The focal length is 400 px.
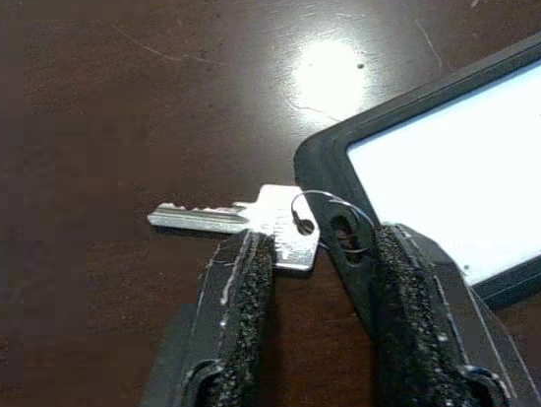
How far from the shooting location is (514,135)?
109mm

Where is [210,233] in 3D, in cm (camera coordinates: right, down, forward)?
(-1.8, 0.9, 12.0)

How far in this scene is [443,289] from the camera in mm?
74

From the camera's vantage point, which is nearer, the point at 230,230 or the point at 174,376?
the point at 174,376

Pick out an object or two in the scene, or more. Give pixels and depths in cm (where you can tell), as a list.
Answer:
- silver key [240, 222]
- thin wire ring [330, 224]
- card holder [472, 184]: 10.8 cm

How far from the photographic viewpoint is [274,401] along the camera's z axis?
0.108 meters

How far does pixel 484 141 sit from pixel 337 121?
1.65 inches

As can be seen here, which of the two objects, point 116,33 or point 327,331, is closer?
point 327,331

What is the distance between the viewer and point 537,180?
0.347 feet

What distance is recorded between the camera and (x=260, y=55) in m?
0.132

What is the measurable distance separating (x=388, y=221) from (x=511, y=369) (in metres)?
0.052

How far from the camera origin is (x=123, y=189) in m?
0.128

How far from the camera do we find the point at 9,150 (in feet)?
0.454

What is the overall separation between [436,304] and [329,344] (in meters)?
0.043

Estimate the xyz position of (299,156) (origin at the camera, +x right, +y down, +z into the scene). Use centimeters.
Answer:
(0.9, -1.4, 12.0)

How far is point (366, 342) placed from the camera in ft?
0.349

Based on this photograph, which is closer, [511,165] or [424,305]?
[424,305]

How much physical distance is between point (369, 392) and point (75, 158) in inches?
4.50
